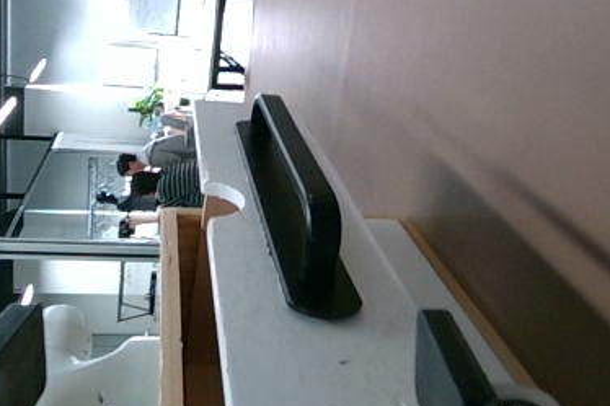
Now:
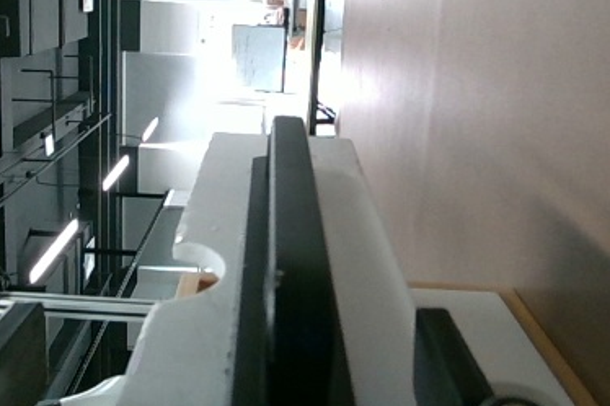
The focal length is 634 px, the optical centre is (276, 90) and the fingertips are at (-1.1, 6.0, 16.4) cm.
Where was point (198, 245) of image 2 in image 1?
[219, 184]
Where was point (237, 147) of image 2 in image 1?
[217, 113]
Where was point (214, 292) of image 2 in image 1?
[244, 213]
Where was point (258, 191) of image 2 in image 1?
[248, 147]
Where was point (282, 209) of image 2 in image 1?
[294, 159]
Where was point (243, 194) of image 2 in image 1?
[237, 149]
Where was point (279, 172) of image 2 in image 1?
[282, 135]
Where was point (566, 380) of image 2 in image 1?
[451, 286]
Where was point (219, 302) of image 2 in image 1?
[250, 218]
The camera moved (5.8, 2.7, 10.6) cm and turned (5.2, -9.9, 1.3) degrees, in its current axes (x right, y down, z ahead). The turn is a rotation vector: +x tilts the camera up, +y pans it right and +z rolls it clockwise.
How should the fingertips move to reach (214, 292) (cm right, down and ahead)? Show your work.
Same point in image 1: (244, 213)
Lens distortion: small
Without the rotation = (244, 213) rotated by (-5.2, 9.9, -1.3) degrees = (358, 275)
Parallax in x = 358 − 214 = 144 px
Pixels from centre = 358 − 276 = 82 px
Depth = (focal length × move right − pixels from centre × move ahead) / parallax = (634 × 5.8 − 82 × 10.6) / 144 = (3677.2 − 869.2) / 144 = 2808 / 144 = 19.5 cm
Right of the camera = (x − centre x) × depth / focal length = (214 − 276) × 19.5 / 634 = -1.9 cm
Down from the camera = (y − centre y) × depth / focal length = (292 − 90) × 19.5 / 634 = 6.2 cm
Offset = (right, down, depth) − fingertips = (-1.9, 6.2, 19.5) − (-1.1, 6.0, 16.4) = (-0.8, 0.2, 3.1) cm
Would the fingertips close on that exact spot? no
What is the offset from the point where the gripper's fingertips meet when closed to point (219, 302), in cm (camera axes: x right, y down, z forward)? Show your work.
Same point in image 1: (250, 218)
Lens distortion: small
Without the rotation = (250, 218) rotated by (-5.2, 9.9, -1.3) degrees = (364, 280)
Parallax in x = 364 − 219 = 145 px
Pixels from centre = 364 − 276 = 88 px
Depth = (focal length × move right − pixels from centre × move ahead) / parallax = (634 × 5.8 − 88 × 10.6) / 145 = (3677.2 − 932.8) / 145 = 2744.4 / 145 = 18.9 cm
Right of the camera = (x − centre x) × depth / focal length = (219 − 276) × 18.9 / 634 = -1.7 cm
Down from the camera = (y − centre y) × depth / focal length = (302 − 90) × 18.9 / 634 = 6.3 cm
Offset = (right, down, depth) − fingertips = (-1.7, 6.3, 18.9) − (-1.1, 6.0, 16.4) = (-0.6, 0.3, 2.5) cm
Would the fingertips close on that exact spot? no
